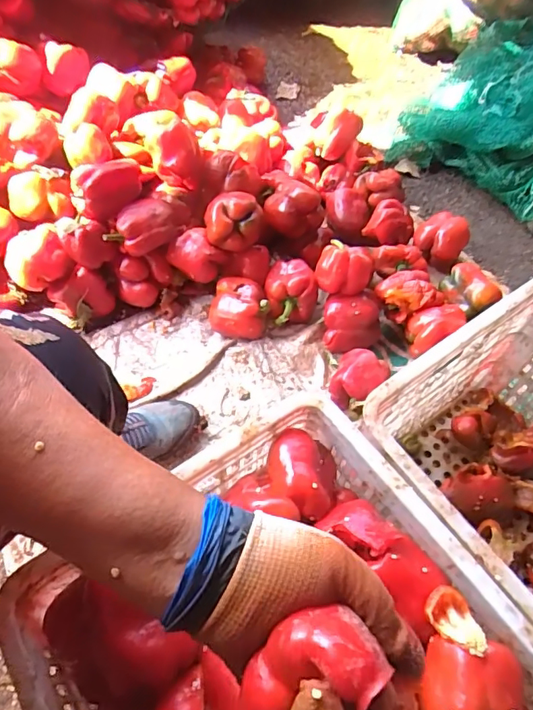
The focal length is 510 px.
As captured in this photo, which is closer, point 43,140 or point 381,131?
point 43,140

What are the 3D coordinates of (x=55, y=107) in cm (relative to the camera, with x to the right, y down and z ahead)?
(-43.4, -51.0, 102.6)

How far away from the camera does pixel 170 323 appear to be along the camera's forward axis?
0.923m

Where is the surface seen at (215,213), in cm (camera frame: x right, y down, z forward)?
(-8.7, -24.1, 84.8)

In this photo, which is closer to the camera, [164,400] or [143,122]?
[164,400]

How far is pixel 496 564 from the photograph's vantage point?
453 mm

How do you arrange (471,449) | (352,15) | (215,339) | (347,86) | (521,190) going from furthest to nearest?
(352,15)
(347,86)
(521,190)
(215,339)
(471,449)

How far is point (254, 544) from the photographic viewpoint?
27.6 centimetres

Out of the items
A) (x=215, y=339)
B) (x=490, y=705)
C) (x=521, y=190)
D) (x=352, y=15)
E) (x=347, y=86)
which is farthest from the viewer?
(x=352, y=15)

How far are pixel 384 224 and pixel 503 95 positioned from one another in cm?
50.8

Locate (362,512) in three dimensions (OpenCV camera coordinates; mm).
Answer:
(93, 151, 493)

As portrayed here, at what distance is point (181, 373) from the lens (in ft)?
2.843

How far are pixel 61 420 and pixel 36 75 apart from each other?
0.979m

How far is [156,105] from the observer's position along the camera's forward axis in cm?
98.8

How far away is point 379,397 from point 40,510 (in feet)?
1.182

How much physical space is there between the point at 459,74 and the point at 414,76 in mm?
181

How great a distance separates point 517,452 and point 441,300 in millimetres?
276

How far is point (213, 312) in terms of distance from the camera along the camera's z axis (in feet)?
2.886

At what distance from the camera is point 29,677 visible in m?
0.400

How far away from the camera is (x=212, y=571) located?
0.269 metres

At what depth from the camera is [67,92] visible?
1.008 meters

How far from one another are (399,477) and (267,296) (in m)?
0.474

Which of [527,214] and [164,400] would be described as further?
[527,214]
